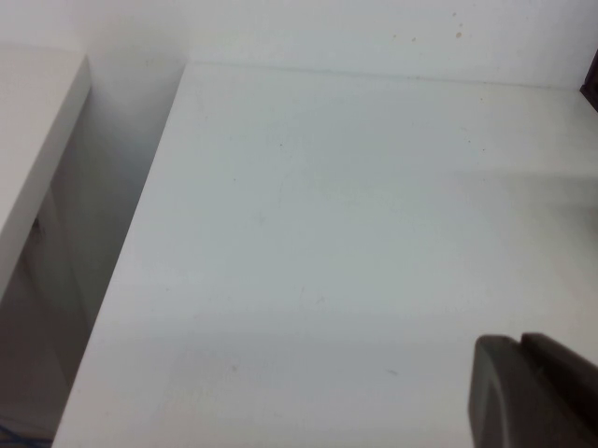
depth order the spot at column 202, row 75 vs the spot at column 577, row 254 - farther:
the spot at column 202, row 75
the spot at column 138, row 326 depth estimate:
30.8 centimeters
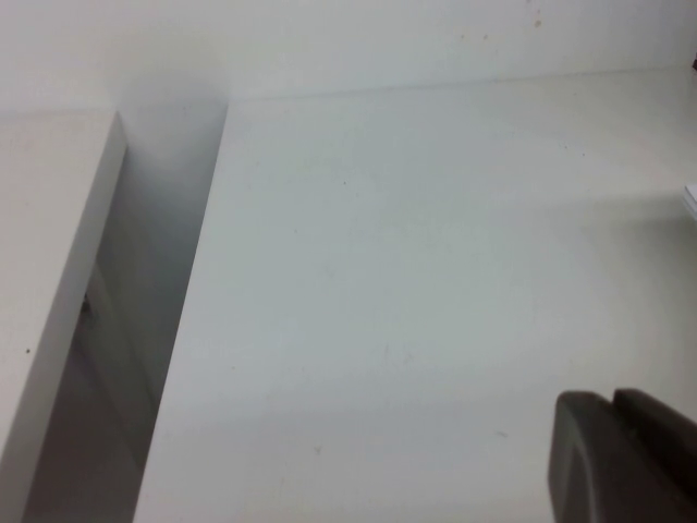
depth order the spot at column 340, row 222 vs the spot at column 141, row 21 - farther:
the spot at column 141, row 21
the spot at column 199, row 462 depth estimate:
29.2 centimeters
